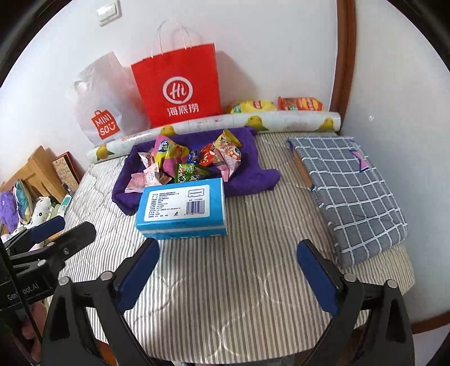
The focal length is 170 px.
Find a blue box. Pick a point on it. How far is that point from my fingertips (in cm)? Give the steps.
Where the fingertips would meet: at (230, 239), depth ~ 12.9 cm
Blue box: at (188, 209), depth ~ 27.2 cm
Ahead = object depth - fingertip depth = 27.2 - 12.9 = 14.3 cm
Right of the fingertips ~ -6.6 cm
Down from the fingertips ~ -0.9 cm
Straight-line distance = sqrt(ahead**2 + right**2 + down**2) = sqrt(14.3**2 + (-6.6)**2 + (-0.9)**2) = 15.8 cm
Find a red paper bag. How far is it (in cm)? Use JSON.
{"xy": [177, 83], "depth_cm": 38.7}
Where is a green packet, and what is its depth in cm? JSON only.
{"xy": [186, 172], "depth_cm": 34.4}
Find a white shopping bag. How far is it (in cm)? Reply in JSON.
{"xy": [108, 105], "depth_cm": 36.9}
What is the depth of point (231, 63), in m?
0.455
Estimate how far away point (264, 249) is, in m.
0.279
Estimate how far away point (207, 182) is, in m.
0.305
